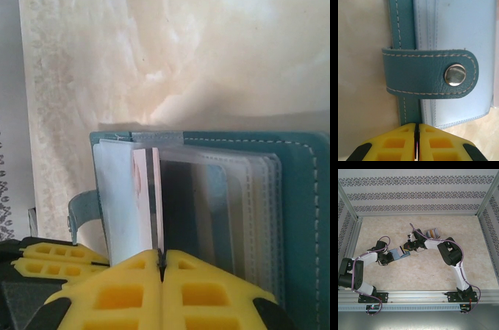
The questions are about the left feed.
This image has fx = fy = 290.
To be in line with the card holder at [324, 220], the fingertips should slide 4 cm to the right.
